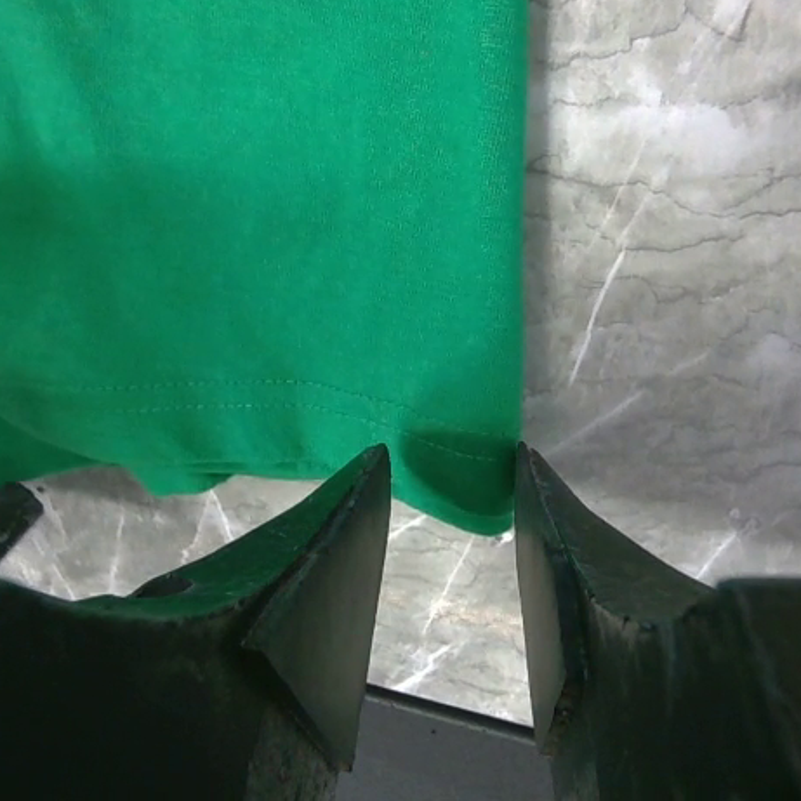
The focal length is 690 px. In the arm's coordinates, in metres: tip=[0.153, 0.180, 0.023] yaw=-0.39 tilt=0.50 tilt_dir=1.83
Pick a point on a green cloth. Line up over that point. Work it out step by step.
Green cloth: at (214, 200)
Spot straight below the gripper: (465, 442)
Gap right in the picture ~ -0.059 m
Gap up in the picture ~ 0.051 m
Picture right, in the arm's axes = (cos(yaw), sin(yaw)) = (cos(-0.39), sin(-0.39)) = (0.925, -0.380)
Picture up, in the arm's axes = (-sin(yaw), cos(yaw)) = (0.380, 0.925)
Move = gap right * picture right + gap up * picture up = -0.059 * (0.925, -0.380) + 0.051 * (0.380, 0.925) = (-0.035, 0.070) m
New position = tip + move = (0.153, 0.180) + (-0.035, 0.070) = (0.118, 0.250) m
Distance to move = sqrt((-0.035)**2 + 0.070**2) = 0.078 m
Lined up before the move (within 0.02 m)? 0.078 >= 0.02, so no
